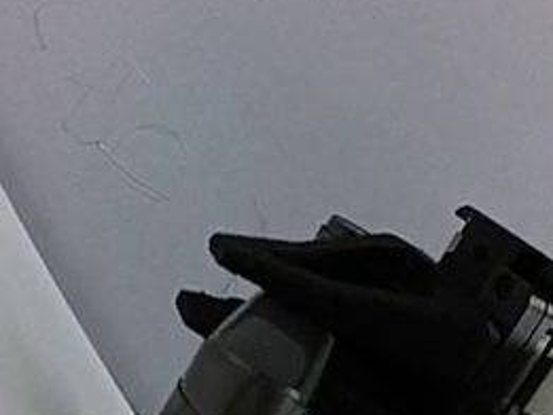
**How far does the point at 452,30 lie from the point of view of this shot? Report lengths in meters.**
I'd say 0.673 m.

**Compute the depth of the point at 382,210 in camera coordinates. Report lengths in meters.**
Estimated at 0.711 m.

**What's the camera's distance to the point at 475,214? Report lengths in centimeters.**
Depth: 23.5 cm.

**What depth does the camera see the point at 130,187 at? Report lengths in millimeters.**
Estimated at 742 mm.

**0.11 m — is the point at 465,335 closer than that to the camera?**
no

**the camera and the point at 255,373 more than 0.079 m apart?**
yes

